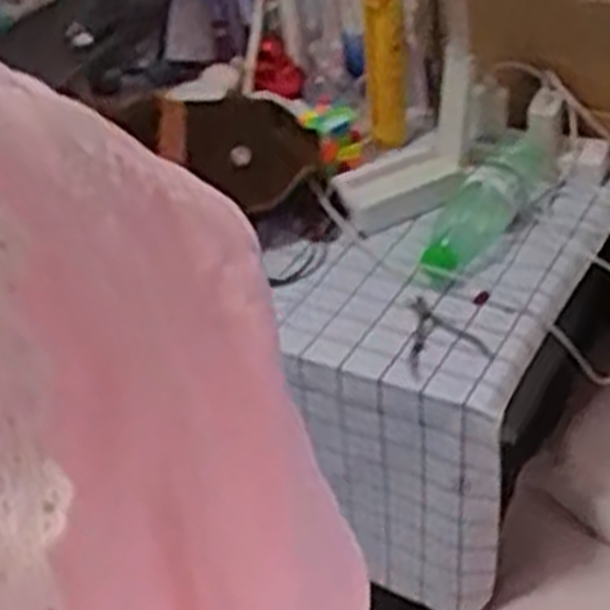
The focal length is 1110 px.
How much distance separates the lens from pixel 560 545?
3.499 feet

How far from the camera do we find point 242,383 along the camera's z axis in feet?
0.910

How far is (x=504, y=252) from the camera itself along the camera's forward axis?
41.15 inches

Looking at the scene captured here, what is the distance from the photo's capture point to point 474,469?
940 mm

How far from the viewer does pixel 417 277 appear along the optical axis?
3.333ft

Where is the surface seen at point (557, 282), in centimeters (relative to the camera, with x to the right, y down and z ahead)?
(23.2, -2.1, 100.4)

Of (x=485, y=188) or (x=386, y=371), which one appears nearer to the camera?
(x=386, y=371)

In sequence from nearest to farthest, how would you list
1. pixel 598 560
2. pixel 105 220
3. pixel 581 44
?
pixel 105 220 < pixel 598 560 < pixel 581 44

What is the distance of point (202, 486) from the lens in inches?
10.66

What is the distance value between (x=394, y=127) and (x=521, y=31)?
0.181 meters

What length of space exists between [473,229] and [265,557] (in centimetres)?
83.0

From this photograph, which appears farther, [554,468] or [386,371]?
[554,468]

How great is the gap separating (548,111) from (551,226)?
0.417 ft

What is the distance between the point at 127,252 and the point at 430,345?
2.355 ft

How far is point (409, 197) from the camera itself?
1.159 meters

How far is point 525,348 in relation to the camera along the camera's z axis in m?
0.941

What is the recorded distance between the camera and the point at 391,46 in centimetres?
119.0

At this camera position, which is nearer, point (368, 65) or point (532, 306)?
point (532, 306)

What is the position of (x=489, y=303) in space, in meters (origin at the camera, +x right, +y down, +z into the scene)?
(0.166, -0.001, 0.990)

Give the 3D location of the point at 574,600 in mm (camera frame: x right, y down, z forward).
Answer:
(250, 275, 1025)

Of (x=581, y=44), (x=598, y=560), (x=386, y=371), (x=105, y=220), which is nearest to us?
(x=105, y=220)

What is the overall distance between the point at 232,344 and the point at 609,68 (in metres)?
0.965

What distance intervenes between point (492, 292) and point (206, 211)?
2.466ft
